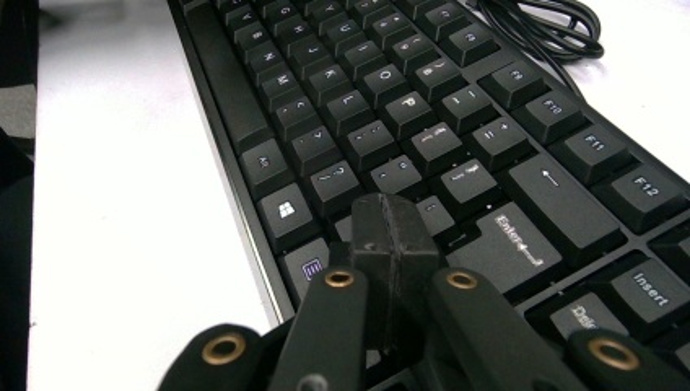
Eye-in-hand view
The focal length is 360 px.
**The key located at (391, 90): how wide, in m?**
0.017 metres

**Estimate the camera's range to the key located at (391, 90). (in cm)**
14.1 centimetres

